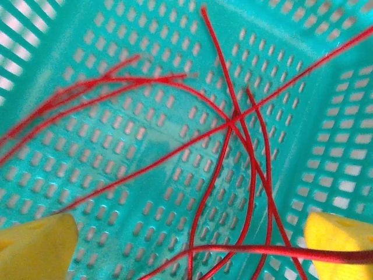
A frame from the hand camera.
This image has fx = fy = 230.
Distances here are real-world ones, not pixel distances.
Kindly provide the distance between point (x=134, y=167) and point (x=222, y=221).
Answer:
3.0 inches
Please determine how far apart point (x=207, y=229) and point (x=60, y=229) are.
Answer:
4.2 inches
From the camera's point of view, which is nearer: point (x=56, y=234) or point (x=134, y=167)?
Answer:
point (x=56, y=234)
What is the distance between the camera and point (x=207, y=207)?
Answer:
6.5 inches
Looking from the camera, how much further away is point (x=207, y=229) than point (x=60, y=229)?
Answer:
3.2 inches
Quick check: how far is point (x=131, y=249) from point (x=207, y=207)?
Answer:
2.4 inches
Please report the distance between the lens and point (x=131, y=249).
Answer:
6.2 inches
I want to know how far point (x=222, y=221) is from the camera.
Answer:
6.6 inches
